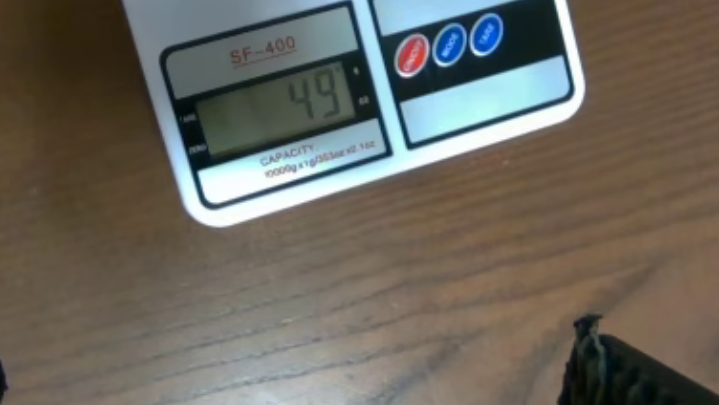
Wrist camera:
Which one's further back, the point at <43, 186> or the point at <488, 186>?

The point at <488, 186>

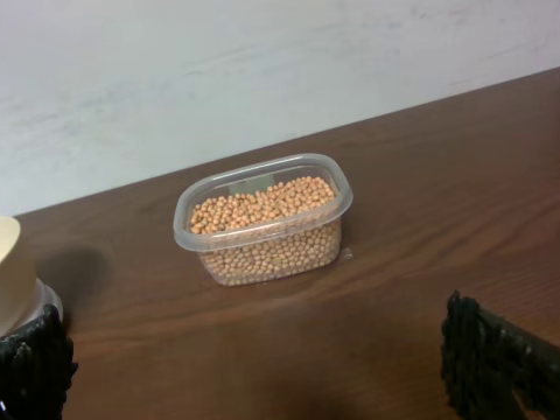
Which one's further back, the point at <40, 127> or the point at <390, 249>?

The point at <40, 127>

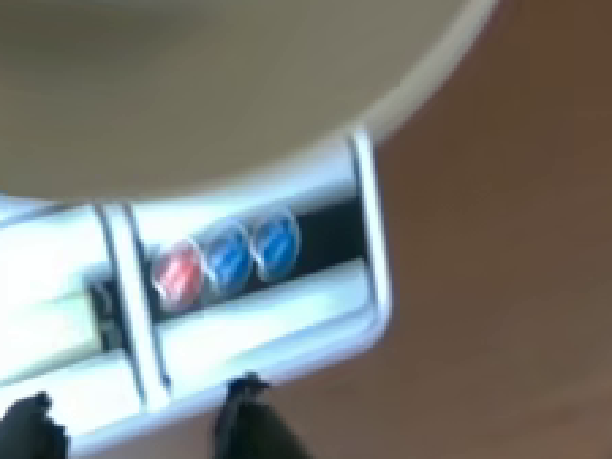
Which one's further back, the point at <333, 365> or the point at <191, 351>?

The point at <333, 365>

